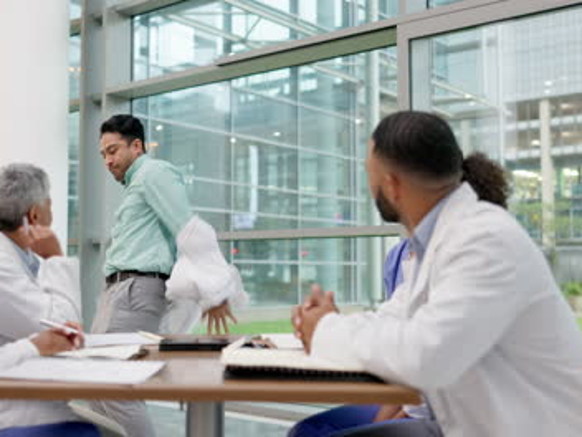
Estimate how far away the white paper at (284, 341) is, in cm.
201.8
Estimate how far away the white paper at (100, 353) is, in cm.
184.6
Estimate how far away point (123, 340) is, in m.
2.162
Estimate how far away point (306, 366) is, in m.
1.416
